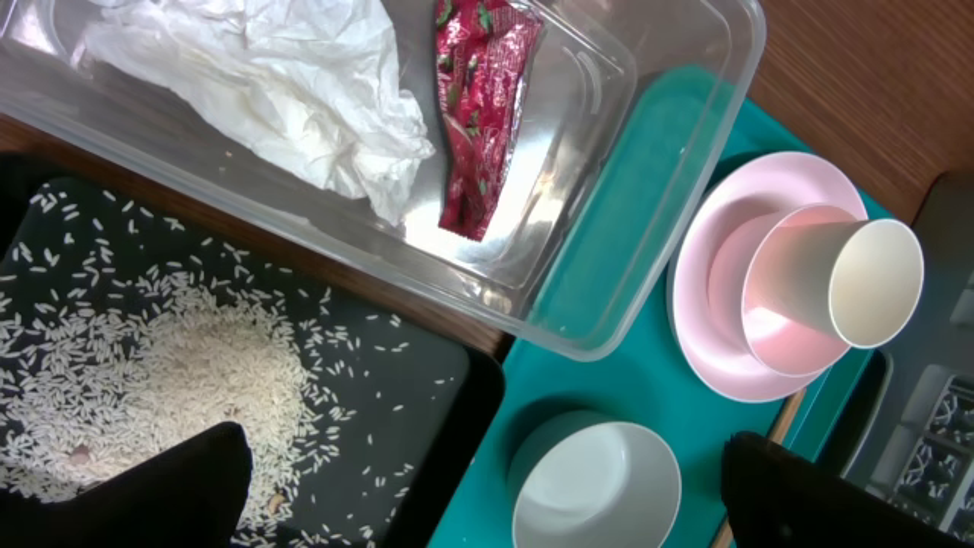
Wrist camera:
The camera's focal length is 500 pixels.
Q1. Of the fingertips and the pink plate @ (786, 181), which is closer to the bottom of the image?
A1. the fingertips

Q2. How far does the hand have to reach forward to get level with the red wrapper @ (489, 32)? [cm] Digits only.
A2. 21.5

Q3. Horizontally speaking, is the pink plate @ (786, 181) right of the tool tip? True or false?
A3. true

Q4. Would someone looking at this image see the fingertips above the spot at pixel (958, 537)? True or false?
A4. true

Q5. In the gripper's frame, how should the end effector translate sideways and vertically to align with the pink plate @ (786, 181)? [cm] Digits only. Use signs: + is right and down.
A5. (22.0, 2.5)

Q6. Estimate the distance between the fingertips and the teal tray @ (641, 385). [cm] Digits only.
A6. 29.6

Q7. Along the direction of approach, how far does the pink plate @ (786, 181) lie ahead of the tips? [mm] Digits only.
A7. 287

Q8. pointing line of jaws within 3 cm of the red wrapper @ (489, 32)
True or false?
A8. false

